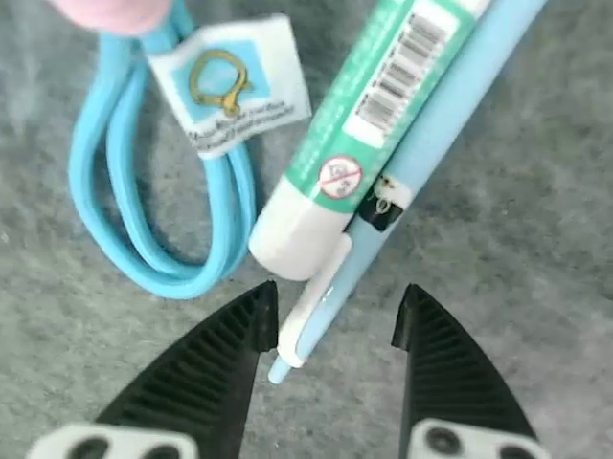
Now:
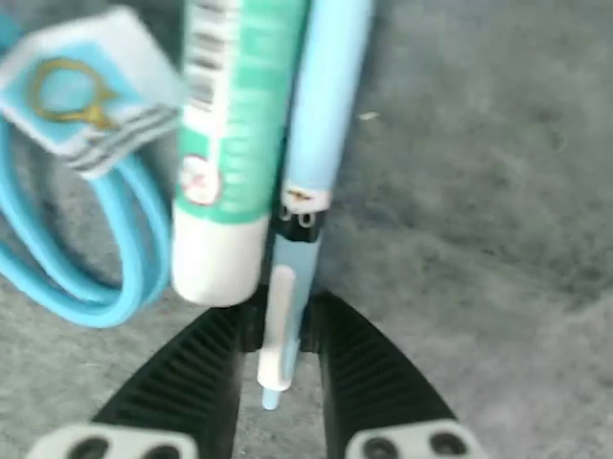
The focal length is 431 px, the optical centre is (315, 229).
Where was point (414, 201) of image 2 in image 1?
[475, 201]
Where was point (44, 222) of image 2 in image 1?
[136, 200]
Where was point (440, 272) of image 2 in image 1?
[491, 270]
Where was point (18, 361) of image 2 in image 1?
[79, 336]
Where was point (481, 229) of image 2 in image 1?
[533, 232]
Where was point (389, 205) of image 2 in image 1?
[452, 203]
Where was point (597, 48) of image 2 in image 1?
out of view
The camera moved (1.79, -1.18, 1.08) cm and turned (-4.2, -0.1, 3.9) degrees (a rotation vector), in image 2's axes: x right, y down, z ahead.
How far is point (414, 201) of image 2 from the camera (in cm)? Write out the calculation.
In image 1: (475, 201)
Lens distortion: small
With the camera's turn undone = (475, 201) rotated by (4.2, 0.1, -3.9) degrees = (474, 158)
Disparity in x = 474 - 414 = 60 px
Pixels from centre = 474 - 315 = 159 px
Depth = (focal length × move right - pixels from centre × move ahead) / disparity = (431 × 1.79 - 159 × 1.08) / 60 = (771.49 - 171.72) / 60 = 599.77 / 60 = 10.0 cm
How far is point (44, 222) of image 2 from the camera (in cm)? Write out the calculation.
In image 1: (136, 200)
Lens distortion: small
With the camera's turn undone = (136, 200) rotated by (4.2, 0.1, -3.9) degrees = (133, 180)
Disparity in x = 133 - 44 = 89 px
Pixels from centre = 133 - 315 = -182 px
Depth = (focal length × move right - pixels from centre × move ahead) / disparity = (431 × 1.79 - (-182) × 1.08) / 89 = (771.49 - (-196.56)) / 89 = 968.05 / 89 = 10.9 cm
